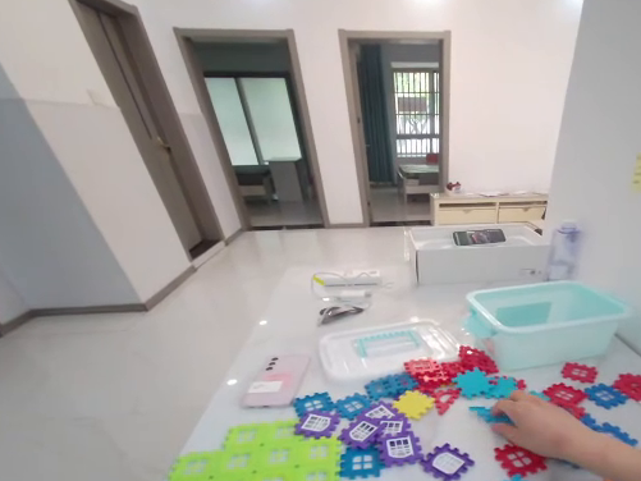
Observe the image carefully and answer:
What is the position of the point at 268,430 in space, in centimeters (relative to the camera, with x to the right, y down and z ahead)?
(-7.6, 33.7, 51.9)

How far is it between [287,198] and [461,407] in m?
7.701

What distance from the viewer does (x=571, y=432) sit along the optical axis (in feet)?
1.014

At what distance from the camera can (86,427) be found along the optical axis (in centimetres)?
196.9

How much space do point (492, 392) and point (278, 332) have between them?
45.2cm

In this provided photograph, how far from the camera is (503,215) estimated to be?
12.552ft

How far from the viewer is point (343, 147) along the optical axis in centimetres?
426.9

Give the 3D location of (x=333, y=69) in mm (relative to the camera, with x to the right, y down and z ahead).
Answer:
(192, -1778, 3880)

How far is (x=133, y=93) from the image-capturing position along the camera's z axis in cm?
344.0

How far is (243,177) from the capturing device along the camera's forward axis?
6.729 m

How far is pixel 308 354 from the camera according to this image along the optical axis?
2.289 feet

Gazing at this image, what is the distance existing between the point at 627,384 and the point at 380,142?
7646 millimetres

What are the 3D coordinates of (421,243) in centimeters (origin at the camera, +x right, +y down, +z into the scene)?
(28.5, 0.6, 111.8)

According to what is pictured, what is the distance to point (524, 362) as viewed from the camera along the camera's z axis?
548 millimetres

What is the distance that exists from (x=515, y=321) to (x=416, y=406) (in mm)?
303

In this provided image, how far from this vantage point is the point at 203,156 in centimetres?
411.4
